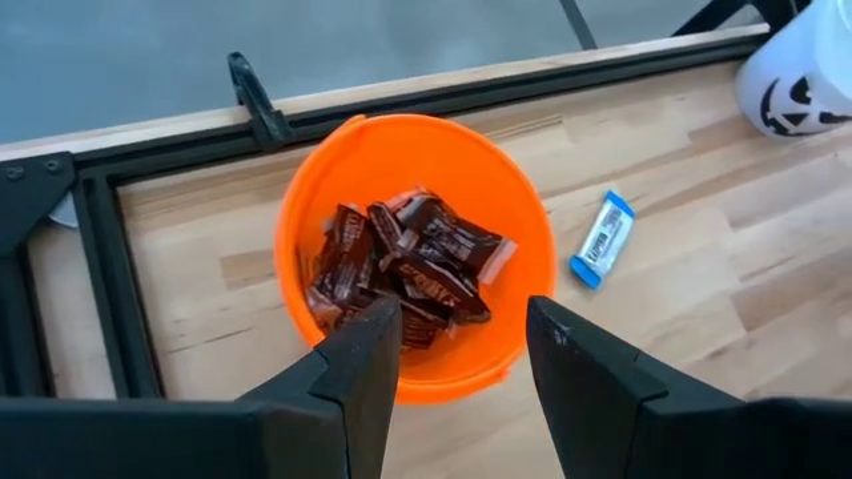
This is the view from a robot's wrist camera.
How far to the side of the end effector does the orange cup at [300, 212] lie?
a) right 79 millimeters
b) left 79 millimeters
b) left 79 millimeters

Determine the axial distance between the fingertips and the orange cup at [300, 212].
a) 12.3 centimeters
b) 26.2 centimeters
a) 12.3 centimeters

